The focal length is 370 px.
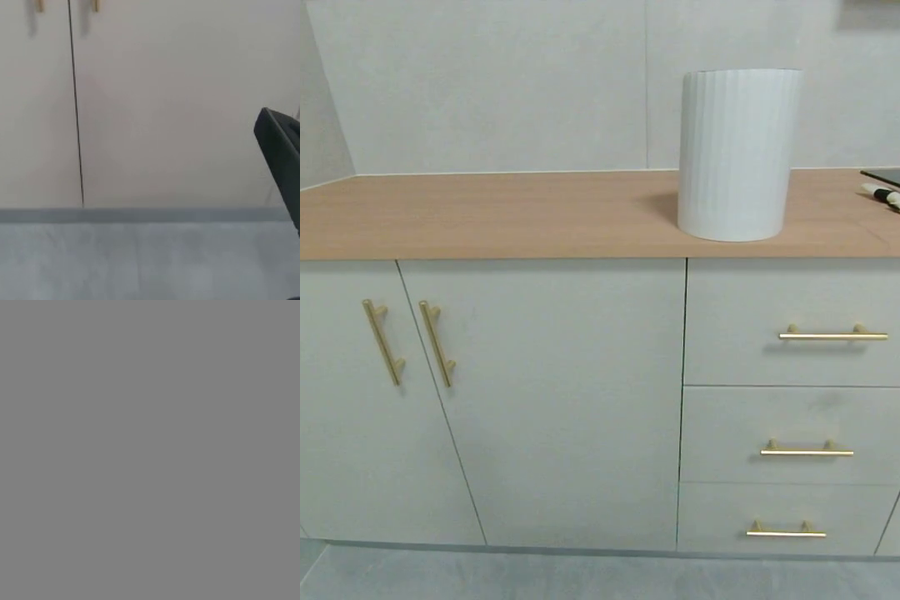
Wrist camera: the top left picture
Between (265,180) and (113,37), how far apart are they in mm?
472

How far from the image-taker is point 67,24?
0.561 meters

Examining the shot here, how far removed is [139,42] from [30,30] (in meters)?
0.177

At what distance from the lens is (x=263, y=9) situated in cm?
59.2

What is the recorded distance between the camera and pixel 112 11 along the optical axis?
1.839 ft

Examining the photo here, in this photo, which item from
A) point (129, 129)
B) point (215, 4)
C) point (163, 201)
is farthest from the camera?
point (163, 201)

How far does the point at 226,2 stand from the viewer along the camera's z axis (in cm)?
57.7

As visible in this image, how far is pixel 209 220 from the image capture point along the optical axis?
0.981m

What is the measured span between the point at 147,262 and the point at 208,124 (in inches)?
14.56

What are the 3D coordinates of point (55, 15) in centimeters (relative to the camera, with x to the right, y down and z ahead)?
(-14.5, -20.9, 54.9)

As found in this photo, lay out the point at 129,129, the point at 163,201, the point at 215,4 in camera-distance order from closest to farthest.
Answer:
the point at 215,4 → the point at 129,129 → the point at 163,201

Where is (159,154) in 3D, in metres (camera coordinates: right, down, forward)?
(0.017, 0.008, 0.763)

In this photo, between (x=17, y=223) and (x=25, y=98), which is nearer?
(x=25, y=98)

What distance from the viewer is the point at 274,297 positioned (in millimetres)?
856

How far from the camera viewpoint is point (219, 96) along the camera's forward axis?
68.9 centimetres

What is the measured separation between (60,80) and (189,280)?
53.5 cm

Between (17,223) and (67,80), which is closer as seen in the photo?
(67,80)

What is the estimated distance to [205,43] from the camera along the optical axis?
2.024 ft

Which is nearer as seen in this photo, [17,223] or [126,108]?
[126,108]

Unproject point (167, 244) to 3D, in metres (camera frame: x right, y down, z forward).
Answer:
(0.039, 0.231, 0.927)

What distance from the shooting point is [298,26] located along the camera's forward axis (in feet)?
2.030

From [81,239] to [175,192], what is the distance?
26.6 cm

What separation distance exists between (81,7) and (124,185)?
40.0 centimetres
